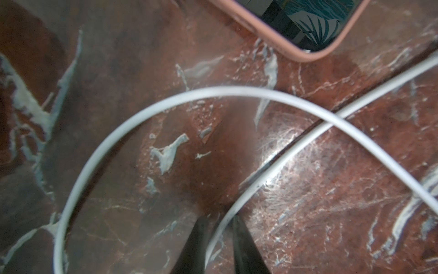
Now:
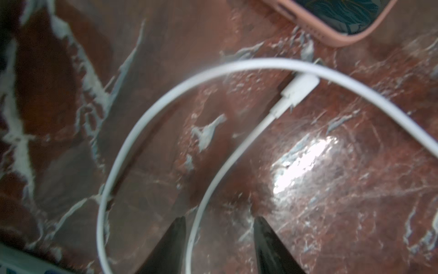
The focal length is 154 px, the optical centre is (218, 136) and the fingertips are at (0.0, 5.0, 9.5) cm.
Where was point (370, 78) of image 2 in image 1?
[335, 95]
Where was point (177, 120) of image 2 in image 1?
[134, 142]
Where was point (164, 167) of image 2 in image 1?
[123, 191]
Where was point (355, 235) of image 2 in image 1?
[323, 246]
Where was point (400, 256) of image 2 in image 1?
[364, 261]
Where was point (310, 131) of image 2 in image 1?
[277, 149]
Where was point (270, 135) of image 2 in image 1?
[236, 154]
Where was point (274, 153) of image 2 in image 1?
[241, 172]
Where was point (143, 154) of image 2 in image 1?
[100, 179]
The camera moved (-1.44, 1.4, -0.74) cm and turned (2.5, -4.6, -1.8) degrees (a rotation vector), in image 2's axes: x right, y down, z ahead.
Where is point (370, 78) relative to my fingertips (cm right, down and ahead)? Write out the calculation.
In image 1: (335, 95)
Lens distortion: small
With the camera's turn undone = (335, 95) rotated by (-2.5, 4.6, 1.8) degrees = (356, 104)
Disparity in y = 104 - 78 = 26 px
Pixels from centre = 104 - 136 = -32 px
Depth = (focal length * move down - pixels from centre * move ahead) / disparity = (154 * 1.4 - (-32) * (-0.74)) / 26 = (215.6 - 23.68) / 26 = 191.92 / 26 = 7.4 cm
Right of the camera ~ 7.3 cm
Down from the camera ~ -2.6 cm
From the fingertips = (right, down, depth) - fingertips = (7.3, -2.6, 7.4) - (0.0, 5.0, 9.5) = (7.3, -7.6, -2.1) cm
Between the fingers? no
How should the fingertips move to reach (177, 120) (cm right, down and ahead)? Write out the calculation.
In image 1: (134, 142)
Lens distortion: small
With the camera's turn undone = (134, 142) rotated by (-2.5, 4.6, 1.8) degrees = (149, 146)
Disparity in x = 149 - 177 = -28 px
Pixels from centre = 149 - 218 = -69 px
Depth = (focal length * move right - pixels from centre * move ahead) / disparity = (154 * (-1.44) - (-69) * (-0.74)) / (-28) = (-221.76 - 51.06) / (-28) = -272.82 / (-28) = 9.7 cm
Right of the camera = (x - centre x) * depth / focal length = (177 - 218) * 9.7 / 154 = -2.6 cm
Down from the camera = (y - centre y) * depth / focal length = (120 - 136) * 9.7 / 154 = -1.0 cm
From the fingertips = (right, down, depth) - fingertips = (-2.6, -1.0, 9.7) - (0.0, 5.0, 9.5) = (-2.6, -6.0, 0.2) cm
Between the fingers? no
